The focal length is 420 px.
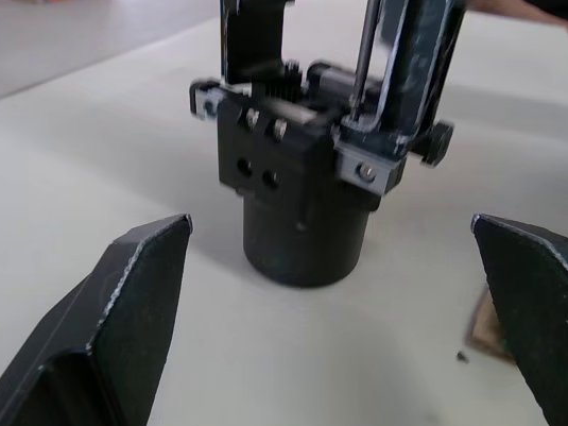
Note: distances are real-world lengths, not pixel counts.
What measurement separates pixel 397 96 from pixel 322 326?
0.078 m

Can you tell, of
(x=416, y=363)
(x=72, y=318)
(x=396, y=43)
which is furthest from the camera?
(x=416, y=363)

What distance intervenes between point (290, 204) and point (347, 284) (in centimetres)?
5.2

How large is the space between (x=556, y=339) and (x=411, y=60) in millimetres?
70

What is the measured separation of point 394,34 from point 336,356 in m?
0.095

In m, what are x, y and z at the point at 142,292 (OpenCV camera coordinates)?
(-0.024, 0.014, 0.074)

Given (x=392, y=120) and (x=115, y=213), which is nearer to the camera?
(x=392, y=120)

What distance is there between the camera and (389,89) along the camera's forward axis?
0.353 ft

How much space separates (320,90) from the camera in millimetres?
150

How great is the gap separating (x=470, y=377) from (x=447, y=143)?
0.073 m

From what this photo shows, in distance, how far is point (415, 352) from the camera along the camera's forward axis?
0.136 m

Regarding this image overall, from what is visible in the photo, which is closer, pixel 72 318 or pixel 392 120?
pixel 72 318

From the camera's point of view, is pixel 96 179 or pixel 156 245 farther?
pixel 96 179

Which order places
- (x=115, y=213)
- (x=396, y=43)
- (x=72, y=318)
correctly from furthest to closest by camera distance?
1. (x=115, y=213)
2. (x=396, y=43)
3. (x=72, y=318)

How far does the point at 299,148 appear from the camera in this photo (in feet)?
0.363

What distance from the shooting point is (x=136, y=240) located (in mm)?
79

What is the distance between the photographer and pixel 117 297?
66 millimetres

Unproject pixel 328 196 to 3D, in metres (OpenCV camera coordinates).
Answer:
(0.013, -0.005, 0.125)

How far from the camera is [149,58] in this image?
0.330 metres

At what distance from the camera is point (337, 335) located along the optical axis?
14.0 centimetres

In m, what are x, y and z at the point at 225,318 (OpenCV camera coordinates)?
(-0.019, 0.035, 0.142)

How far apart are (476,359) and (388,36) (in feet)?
0.341

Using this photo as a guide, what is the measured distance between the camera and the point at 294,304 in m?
0.150
